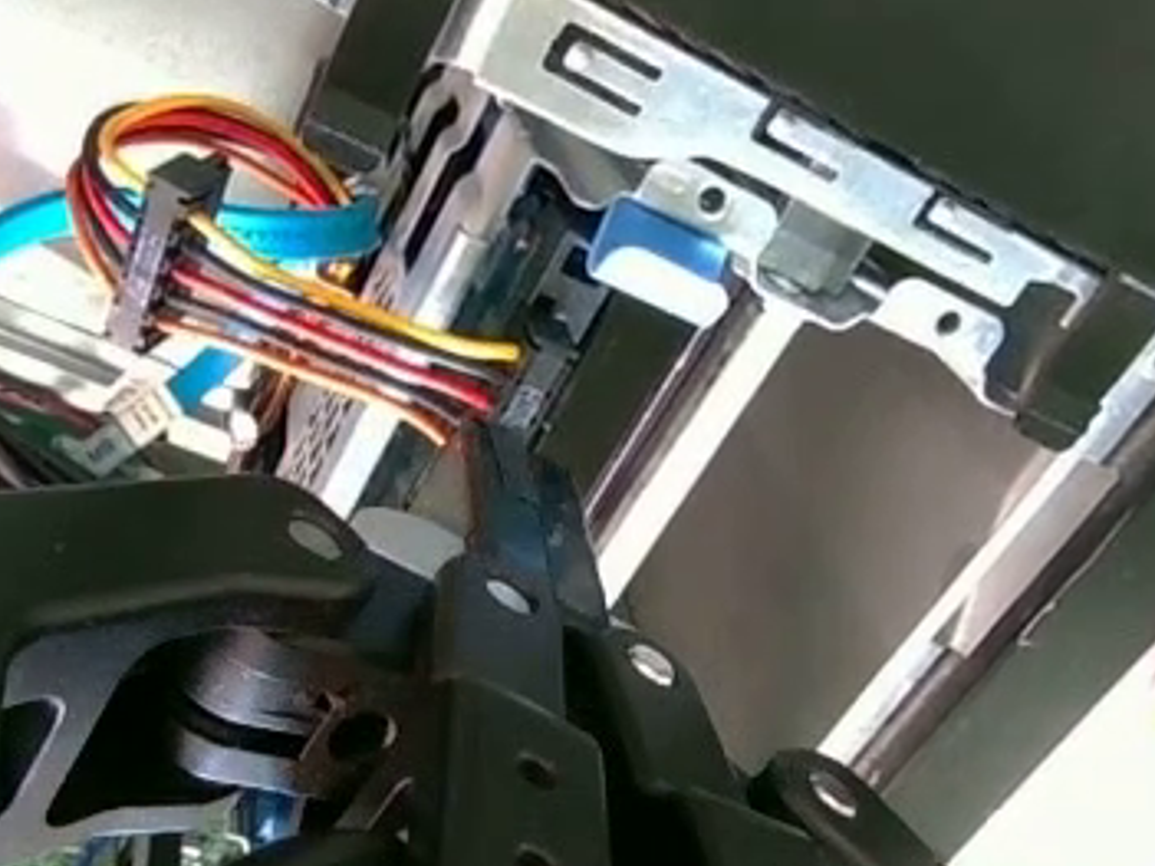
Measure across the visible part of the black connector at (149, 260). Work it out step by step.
Physical size ~ 2.5 cm
Endpoints: (112, 336), (202, 156)
Apparent size = sqrt((202 - 112)**2 + (336 - 156)**2) = 201 px
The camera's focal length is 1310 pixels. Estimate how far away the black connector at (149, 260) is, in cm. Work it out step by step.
Depth = focal length * physical size / apparent size = 1310 * 2.5 / 201 = 16.3 cm
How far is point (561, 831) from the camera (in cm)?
9.0
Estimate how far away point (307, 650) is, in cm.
11.5
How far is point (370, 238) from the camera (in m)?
0.209
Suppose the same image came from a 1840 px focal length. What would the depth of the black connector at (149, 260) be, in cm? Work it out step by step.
Depth = focal length * physical size / apparent size = 1840 * 2.5 / 201 = 22.9 cm
